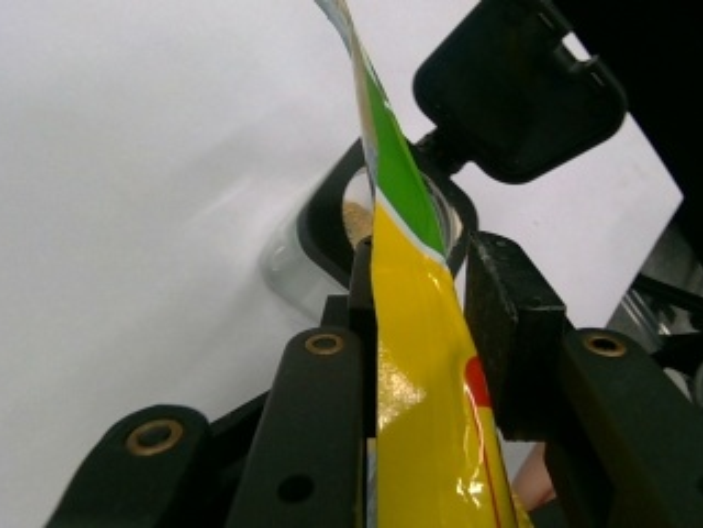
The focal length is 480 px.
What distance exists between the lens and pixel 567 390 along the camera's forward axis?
71 mm

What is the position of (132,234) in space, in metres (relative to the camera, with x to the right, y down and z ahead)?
(-0.108, -0.015, 0.244)

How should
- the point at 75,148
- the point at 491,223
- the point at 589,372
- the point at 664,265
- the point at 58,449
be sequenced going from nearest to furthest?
the point at 589,372
the point at 58,449
the point at 75,148
the point at 491,223
the point at 664,265

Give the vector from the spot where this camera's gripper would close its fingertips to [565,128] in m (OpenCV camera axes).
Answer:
(0.069, -0.057, 0.077)

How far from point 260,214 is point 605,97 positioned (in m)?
0.182

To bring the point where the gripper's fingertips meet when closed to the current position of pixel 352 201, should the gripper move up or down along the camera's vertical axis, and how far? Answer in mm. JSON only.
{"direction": "up", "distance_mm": 29}

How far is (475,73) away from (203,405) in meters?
0.198

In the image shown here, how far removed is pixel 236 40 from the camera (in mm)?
292

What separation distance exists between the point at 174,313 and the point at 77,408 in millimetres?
57

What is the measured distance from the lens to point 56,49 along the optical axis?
9.79 inches

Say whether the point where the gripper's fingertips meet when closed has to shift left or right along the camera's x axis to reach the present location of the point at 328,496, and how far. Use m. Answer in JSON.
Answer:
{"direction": "left", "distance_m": 0.021}

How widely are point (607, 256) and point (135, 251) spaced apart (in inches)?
14.01

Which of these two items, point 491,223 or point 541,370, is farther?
point 491,223

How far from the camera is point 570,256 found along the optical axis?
0.371 meters

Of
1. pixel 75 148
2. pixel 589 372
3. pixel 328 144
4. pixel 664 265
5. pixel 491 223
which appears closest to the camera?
pixel 589 372

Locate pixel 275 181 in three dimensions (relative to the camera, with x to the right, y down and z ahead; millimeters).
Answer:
(-44, -48, 282)

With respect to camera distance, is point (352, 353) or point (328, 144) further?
point (328, 144)

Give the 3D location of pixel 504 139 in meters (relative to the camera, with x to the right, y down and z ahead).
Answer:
(0.068, -0.055, 0.207)

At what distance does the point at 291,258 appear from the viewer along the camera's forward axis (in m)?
0.274

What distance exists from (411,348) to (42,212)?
0.218 m

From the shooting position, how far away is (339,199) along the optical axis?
0.664 feet

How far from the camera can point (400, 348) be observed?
0.079 m

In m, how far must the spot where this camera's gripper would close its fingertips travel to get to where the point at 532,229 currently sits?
0.280

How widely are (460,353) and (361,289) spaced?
2.4 centimetres

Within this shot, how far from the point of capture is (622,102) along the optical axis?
17.0cm

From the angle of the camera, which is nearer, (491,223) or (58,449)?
(58,449)

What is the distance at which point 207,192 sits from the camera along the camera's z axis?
0.264m
